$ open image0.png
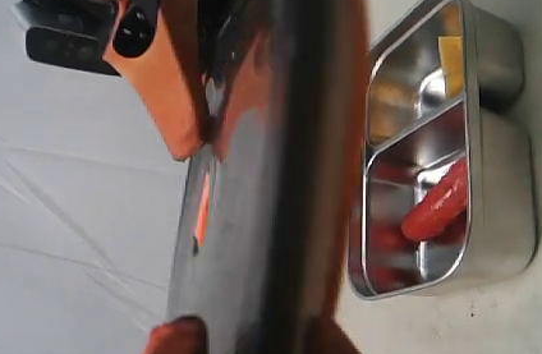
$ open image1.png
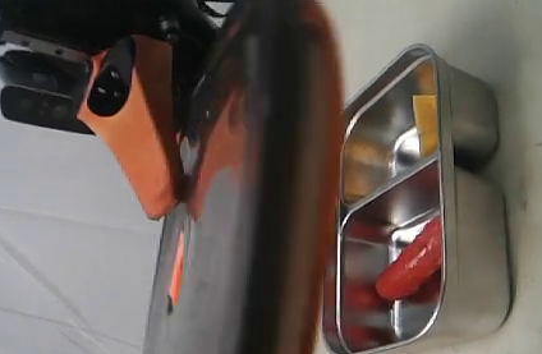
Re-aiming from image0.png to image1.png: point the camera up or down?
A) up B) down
A) up
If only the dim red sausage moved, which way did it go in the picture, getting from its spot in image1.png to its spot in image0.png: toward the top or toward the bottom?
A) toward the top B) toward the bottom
A) toward the top
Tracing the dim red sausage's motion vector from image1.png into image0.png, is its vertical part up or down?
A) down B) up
B) up
